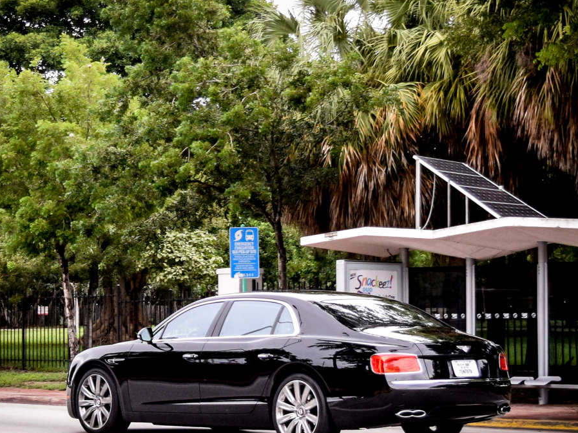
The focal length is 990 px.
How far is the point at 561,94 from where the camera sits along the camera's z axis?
58.6ft

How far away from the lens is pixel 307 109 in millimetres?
17799

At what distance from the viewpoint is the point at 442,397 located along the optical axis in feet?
30.6

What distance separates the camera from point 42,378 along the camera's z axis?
2198cm

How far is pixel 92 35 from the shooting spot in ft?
138

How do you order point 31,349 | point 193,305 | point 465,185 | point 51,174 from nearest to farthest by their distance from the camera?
point 193,305 → point 465,185 → point 51,174 → point 31,349

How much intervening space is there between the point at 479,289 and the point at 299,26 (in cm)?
749

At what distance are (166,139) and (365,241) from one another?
4.40 metres

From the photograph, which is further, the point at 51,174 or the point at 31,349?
the point at 31,349

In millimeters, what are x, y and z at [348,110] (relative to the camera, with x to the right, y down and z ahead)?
(1093, -1962, 18279)

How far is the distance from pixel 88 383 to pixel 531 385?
7626 mm

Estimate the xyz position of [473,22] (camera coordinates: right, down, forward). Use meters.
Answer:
(3.00, -3.16, 16.13)

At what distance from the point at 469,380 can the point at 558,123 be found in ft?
31.2

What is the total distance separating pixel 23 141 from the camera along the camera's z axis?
72.6 feet

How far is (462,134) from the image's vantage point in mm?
20813

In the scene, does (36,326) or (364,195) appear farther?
(36,326)

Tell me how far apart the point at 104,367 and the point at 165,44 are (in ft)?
31.8

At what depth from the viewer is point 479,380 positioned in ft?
31.7

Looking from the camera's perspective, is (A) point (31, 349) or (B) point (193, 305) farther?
(A) point (31, 349)

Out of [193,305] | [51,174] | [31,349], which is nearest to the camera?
[193,305]

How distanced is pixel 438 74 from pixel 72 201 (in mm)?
8254

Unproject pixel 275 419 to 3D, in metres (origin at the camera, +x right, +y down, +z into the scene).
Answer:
(-0.14, 2.03, 9.89)

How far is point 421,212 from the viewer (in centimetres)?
2031
